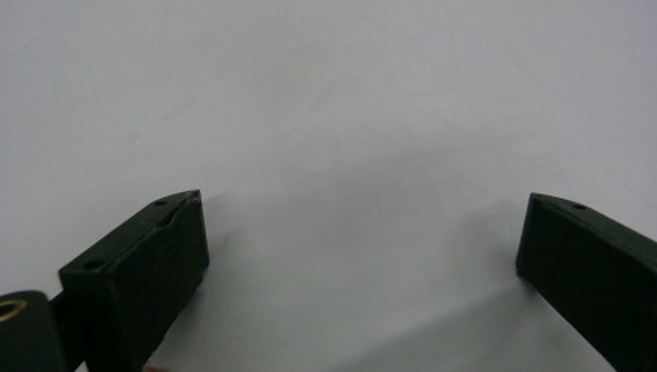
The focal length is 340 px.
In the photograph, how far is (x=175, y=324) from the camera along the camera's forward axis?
9.8 cm

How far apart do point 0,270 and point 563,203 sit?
162 millimetres

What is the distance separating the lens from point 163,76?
14.0cm

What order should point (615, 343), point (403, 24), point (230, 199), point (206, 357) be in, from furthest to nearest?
1. point (403, 24)
2. point (230, 199)
3. point (206, 357)
4. point (615, 343)

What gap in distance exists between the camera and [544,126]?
12.6cm

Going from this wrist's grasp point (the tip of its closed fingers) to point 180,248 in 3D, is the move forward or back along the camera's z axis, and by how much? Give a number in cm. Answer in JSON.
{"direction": "back", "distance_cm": 3.6}

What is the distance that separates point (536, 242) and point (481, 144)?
53 millimetres

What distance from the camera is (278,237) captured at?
109 mm

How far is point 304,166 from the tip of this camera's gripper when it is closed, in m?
0.024

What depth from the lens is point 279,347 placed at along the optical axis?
0.095m

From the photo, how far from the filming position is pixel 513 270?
10.3cm

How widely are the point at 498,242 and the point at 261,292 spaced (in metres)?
0.076

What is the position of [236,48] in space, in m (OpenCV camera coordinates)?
(-0.040, -0.060, 0.147)

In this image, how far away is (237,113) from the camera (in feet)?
0.430

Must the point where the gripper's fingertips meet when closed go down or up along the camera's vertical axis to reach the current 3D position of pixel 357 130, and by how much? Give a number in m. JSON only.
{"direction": "up", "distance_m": 0.028}

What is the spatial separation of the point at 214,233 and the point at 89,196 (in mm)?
48

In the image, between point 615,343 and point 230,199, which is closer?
point 615,343

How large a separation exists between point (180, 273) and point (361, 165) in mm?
68

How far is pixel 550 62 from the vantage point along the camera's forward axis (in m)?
0.140

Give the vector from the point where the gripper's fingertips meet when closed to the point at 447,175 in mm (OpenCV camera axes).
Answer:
(32, -11, 4)

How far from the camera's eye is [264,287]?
102mm

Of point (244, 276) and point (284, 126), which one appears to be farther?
point (284, 126)

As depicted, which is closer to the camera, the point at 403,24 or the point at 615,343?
the point at 615,343

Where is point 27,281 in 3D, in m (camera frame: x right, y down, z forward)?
(-0.094, 0.030, 0.104)

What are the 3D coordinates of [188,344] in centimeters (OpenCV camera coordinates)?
(-4.0, 4.5, 9.6)

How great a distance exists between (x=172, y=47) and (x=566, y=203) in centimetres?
15.7

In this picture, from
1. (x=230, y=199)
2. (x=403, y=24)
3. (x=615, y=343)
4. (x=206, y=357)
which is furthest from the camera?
(x=403, y=24)
